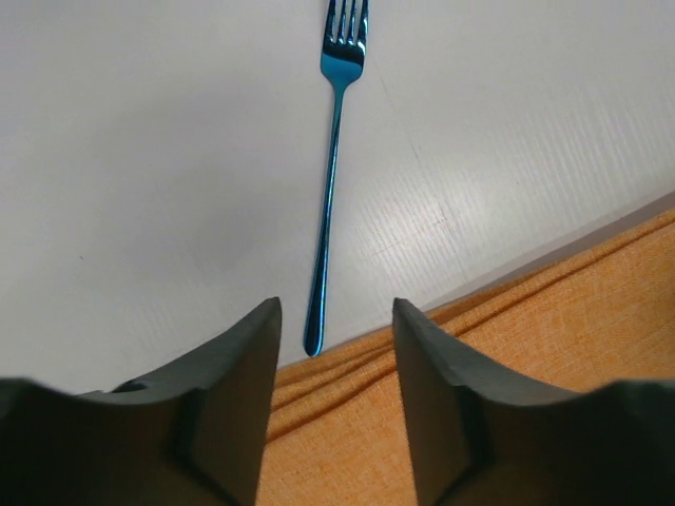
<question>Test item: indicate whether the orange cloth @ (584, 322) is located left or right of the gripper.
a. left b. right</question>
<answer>b</answer>
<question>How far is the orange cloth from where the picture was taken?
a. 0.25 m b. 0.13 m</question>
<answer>a</answer>
